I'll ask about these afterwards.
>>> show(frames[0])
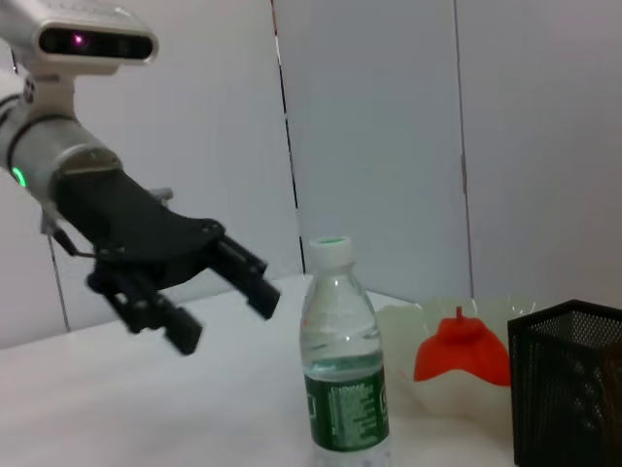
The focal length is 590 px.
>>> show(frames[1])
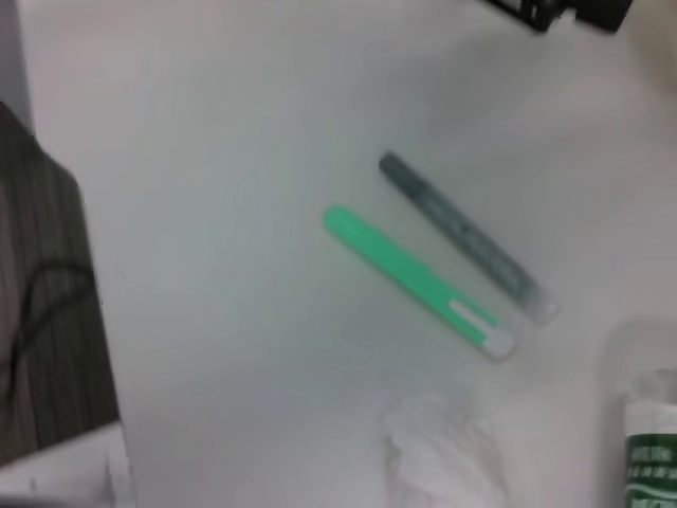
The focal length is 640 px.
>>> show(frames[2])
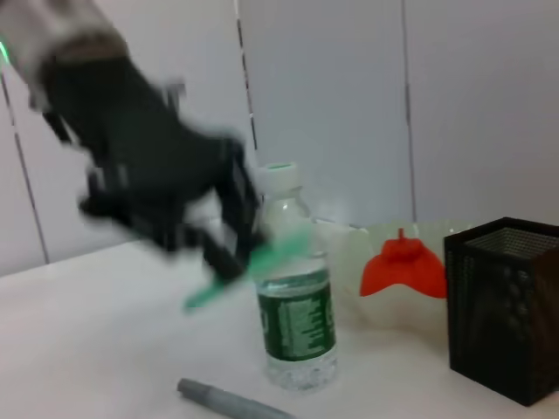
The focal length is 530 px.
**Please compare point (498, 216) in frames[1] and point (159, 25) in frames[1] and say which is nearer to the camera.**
point (498, 216) in frames[1]

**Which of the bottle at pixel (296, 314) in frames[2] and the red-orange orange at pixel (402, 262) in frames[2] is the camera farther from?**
red-orange orange

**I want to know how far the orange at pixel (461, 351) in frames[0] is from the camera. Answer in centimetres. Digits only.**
52.6

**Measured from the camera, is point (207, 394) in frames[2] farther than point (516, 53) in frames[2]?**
no

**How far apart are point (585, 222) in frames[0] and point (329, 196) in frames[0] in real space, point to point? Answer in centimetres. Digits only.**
45.5

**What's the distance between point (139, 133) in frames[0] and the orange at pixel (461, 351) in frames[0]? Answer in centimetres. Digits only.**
61.1

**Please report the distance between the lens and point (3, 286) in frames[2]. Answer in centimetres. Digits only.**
78.8

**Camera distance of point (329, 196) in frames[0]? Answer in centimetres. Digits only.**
97.1

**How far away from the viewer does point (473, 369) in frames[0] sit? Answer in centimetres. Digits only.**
51.5

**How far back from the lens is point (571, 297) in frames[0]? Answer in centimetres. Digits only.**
62.2

